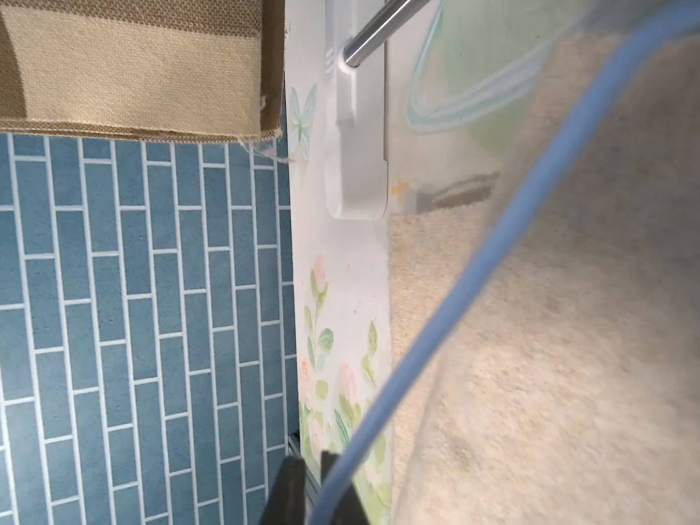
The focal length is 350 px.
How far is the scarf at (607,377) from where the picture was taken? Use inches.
5.2 in
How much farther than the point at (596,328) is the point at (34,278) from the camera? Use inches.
11.6 in
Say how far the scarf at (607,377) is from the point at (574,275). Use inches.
1.3 in
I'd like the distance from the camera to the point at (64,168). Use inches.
17.3 in
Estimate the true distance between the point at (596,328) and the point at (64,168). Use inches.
23.3 in
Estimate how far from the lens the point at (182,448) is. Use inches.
21.2 in
